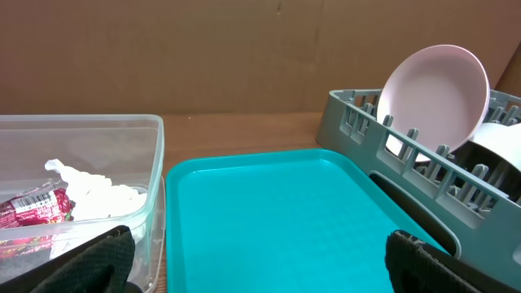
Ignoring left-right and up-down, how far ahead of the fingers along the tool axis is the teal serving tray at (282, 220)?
Close to 18.9 centimeters.
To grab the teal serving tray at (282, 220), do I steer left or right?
Confirmed: right.
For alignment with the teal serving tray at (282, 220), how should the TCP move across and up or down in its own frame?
Move 2.7 centimeters to the right and 15.7 centimeters down.
